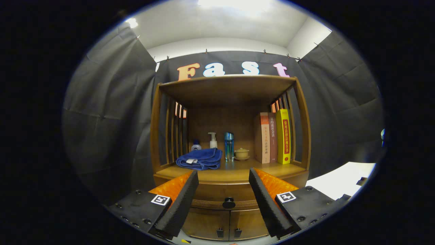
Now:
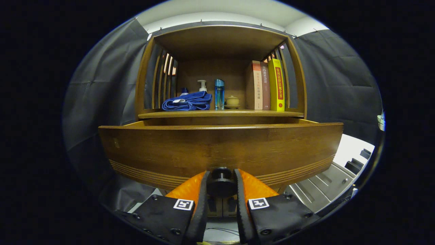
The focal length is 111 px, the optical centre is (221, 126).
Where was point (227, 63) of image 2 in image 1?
[236, 111]
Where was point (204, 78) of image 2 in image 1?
[214, 128]
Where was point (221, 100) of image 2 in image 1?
[230, 153]
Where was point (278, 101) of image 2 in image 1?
[285, 155]
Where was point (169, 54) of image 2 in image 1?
[178, 103]
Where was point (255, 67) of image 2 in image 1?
[263, 121]
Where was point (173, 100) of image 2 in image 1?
[186, 160]
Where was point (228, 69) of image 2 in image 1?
[236, 118]
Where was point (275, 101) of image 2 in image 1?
[282, 155]
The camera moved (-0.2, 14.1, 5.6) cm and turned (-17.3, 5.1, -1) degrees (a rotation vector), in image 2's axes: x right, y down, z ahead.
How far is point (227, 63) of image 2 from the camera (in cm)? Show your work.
Match in image 1: (236, 111)
Lens distortion: too large to triangulate
Depth by eye ≈ 60.3 cm
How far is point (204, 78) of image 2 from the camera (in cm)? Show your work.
Match in image 1: (214, 128)
Lens distortion: too large to triangulate
Depth by eye ≈ 62.0 cm
